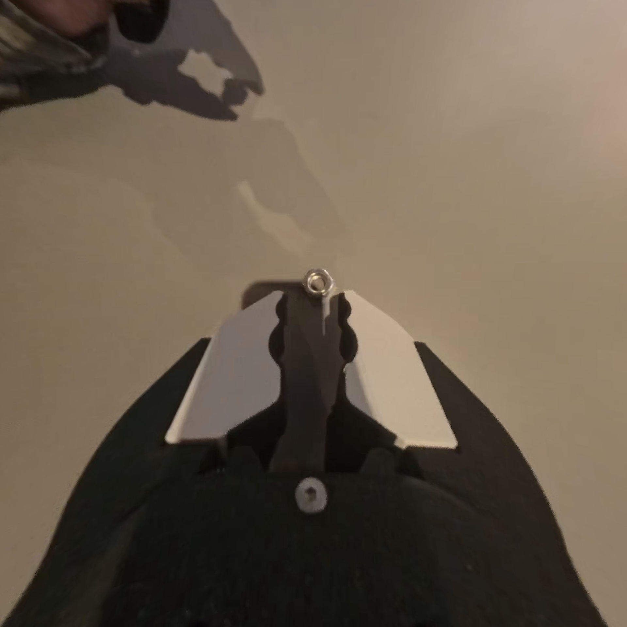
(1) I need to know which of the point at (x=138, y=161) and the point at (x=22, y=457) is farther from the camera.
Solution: I'd go with the point at (x=138, y=161).
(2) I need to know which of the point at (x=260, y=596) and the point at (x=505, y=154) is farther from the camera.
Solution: I'd go with the point at (x=505, y=154).
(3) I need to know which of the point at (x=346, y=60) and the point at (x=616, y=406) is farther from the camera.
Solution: I'd go with the point at (x=346, y=60).
